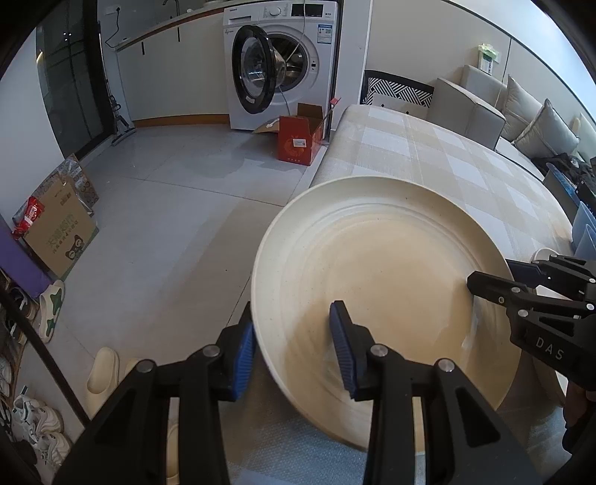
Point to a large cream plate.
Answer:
(387, 291)

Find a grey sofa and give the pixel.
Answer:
(469,108)

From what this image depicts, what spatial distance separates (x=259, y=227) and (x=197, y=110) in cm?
121.0

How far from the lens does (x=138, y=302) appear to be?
593 mm

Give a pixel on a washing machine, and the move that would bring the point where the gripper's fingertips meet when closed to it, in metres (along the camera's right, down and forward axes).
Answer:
(283, 63), offset (-0.054, -0.854, 0.648)

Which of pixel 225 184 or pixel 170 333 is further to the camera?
pixel 225 184

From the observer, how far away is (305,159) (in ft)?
3.348

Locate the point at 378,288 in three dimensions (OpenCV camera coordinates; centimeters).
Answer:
(5.5, 2.7, 14.3)

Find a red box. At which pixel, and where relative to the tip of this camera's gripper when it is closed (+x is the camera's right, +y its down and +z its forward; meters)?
(300, 140), offset (0.021, -0.516, 0.821)

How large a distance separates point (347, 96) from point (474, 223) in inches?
44.94

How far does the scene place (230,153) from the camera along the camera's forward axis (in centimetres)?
111.4

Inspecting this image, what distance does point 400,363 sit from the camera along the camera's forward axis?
0.216ft

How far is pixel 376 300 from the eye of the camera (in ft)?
0.449

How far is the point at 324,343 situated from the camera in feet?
0.390

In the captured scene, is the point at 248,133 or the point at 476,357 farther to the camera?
the point at 248,133

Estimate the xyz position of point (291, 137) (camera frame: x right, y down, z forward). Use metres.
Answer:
(-0.018, -0.494, 0.950)

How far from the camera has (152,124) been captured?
1.482 metres

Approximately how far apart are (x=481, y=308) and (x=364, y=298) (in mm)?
104

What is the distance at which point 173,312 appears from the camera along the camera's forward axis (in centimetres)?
59.1

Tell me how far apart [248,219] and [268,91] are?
54.5cm

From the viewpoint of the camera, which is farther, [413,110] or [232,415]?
[413,110]

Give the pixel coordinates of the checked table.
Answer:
(428,149)
